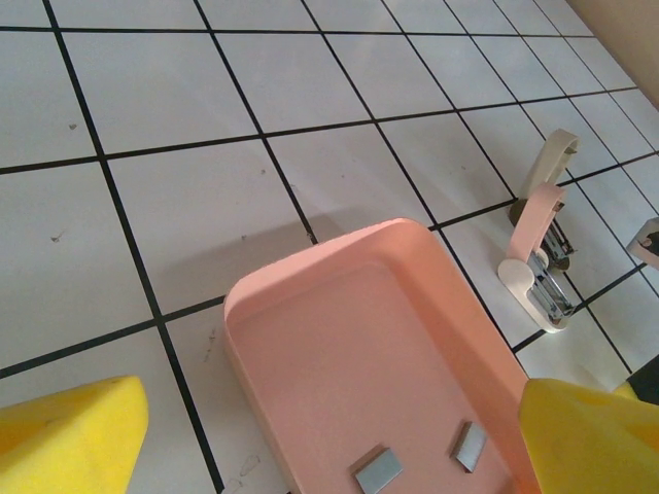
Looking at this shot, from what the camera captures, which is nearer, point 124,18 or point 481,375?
point 481,375

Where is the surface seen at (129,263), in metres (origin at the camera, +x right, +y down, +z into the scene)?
(-0.101, 0.008, 0.207)

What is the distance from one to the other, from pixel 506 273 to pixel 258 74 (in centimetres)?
23.3

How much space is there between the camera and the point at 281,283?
217 millimetres

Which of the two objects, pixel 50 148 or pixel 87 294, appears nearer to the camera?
pixel 87 294

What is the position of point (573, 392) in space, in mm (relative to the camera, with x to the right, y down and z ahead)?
(49, 29, 81)

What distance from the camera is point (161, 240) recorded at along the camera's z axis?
0.219m

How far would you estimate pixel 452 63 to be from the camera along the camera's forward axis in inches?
16.26

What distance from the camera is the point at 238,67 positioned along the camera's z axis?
0.297 meters

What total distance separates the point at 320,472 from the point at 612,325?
27.2 cm

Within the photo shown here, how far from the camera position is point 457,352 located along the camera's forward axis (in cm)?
24.1

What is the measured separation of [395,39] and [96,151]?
297 mm

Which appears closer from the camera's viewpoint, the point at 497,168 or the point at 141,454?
the point at 141,454

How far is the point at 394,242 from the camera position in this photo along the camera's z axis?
24.8 cm

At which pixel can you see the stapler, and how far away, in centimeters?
[538,249], 29.3 centimeters

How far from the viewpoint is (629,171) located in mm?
454

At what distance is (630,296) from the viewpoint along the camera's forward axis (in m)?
0.352

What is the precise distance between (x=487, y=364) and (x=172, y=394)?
6.56 inches
